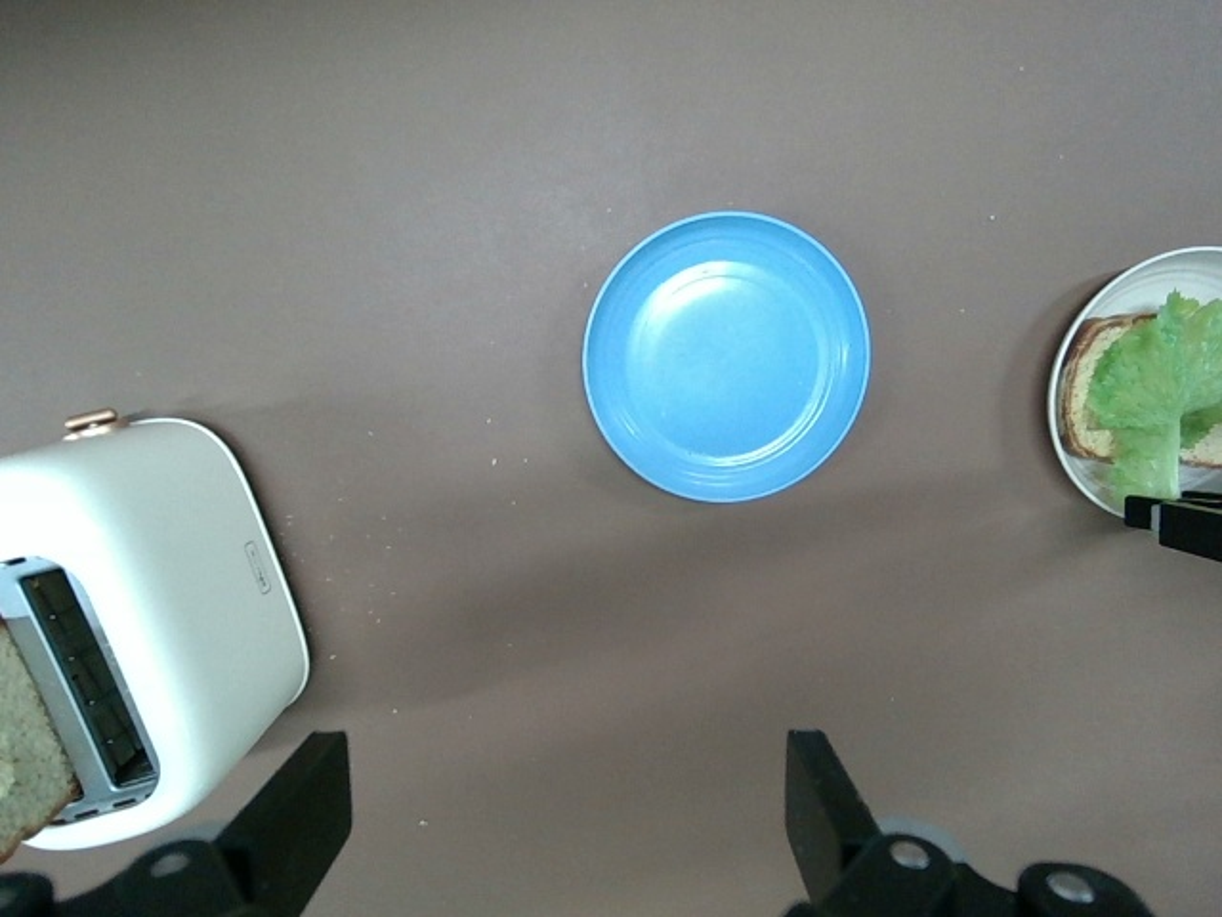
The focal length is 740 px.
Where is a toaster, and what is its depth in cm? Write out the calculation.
Position in the image: (149, 612)
Opposite edges: (13, 639), (294, 606)
Apparent size = √((294 − 13)² + (639 − 606)²) = 283 px
Actual size ≈ 16.6 cm
Distance = focal length × actual size ÷ apparent size = 740 × 16.6 ÷ 283 = 43.4 cm
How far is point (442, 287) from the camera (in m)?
0.516
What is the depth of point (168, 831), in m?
0.591
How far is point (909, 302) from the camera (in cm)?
52.6
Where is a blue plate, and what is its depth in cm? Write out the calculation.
Position in the image: (728, 333)
Opposite edges: (727, 213), (727, 501)
Apparent size = 501 − 213 = 288 px
Actual size ≈ 19.8 cm
Distance = focal length × actual size ÷ apparent size = 740 × 19.8 ÷ 288 = 50.9 cm
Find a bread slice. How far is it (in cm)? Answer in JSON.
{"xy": [35, 772], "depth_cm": 38.8}
